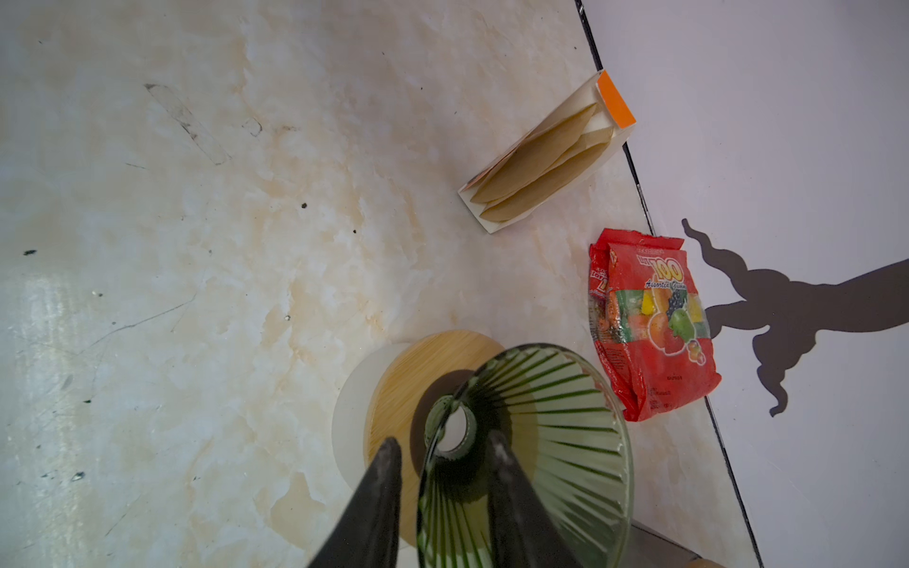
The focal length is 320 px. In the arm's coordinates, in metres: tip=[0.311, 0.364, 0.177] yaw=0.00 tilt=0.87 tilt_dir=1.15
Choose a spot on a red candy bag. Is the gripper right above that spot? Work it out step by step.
Red candy bag: pixel (648, 320)
Going straight down, the gripper lands at: (376, 424)
Offset right in the picture ≈ 0.303 m
Offset up in the picture ≈ 0.072 m
Picture right, in the arm's axes = (cos(yaw), sin(yaw)) = (cos(0.00), sin(0.00)) = (1.000, 0.000)
Picture up, in the arm's axes = (-sin(yaw), cos(yaw)) = (0.000, 1.000)
Move = offset right × picture right + offset up × picture up = 0.303 × (1.000, 0.000) + 0.072 × (0.000, 1.000) = (0.303, 0.072) m
New position = tip + move = (0.311, 0.364) + (0.303, 0.072) = (0.614, 0.436) m
Length of the move = √(0.303² + 0.072²) = 0.311 m
Lined up (within 0.02 m)? 0.311 ≥ 0.02, so no
